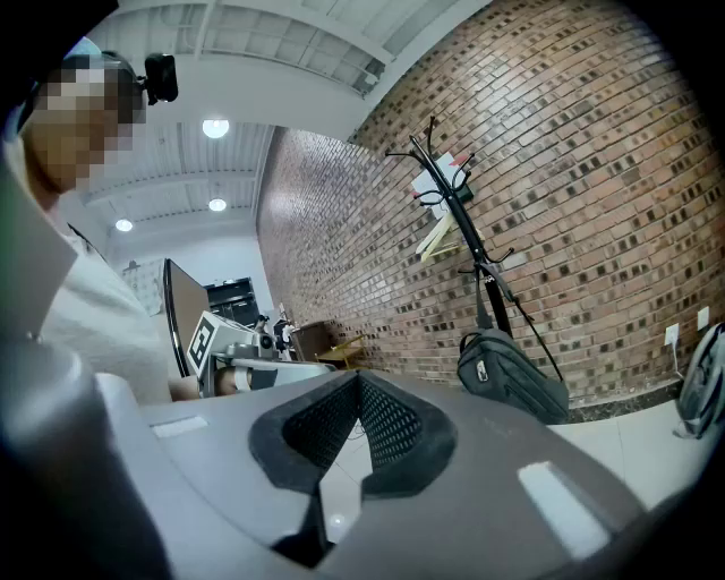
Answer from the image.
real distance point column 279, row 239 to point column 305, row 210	1.65 m.
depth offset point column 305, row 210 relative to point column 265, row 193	-1.84 m.
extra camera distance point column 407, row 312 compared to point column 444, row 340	0.20 m.
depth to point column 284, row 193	2.80 m.
